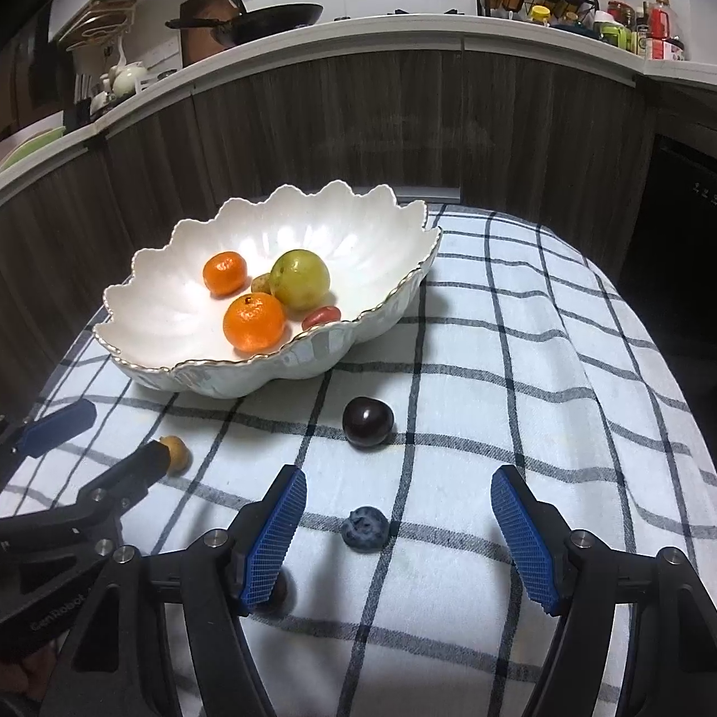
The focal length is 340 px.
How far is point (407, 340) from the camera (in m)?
0.24
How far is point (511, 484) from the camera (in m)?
0.10
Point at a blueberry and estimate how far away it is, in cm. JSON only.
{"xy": [363, 529], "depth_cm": 14.3}
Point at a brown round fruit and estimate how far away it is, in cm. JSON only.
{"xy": [176, 450], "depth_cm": 17.1}
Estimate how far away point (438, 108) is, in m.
0.51
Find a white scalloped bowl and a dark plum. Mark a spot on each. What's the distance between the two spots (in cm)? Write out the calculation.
White scalloped bowl: at (237, 378), depth ≈ 16.2 cm
Dark plum: at (367, 422), depth ≈ 17.9 cm
Offset in the image plane ≈ 7.0 cm
Depth offset = 17.9 - 16.2 = 1.7 cm
Total distance = √(offset in the image plane² + depth offset²) = √(7.0² + 1.7²) = 7.2 cm
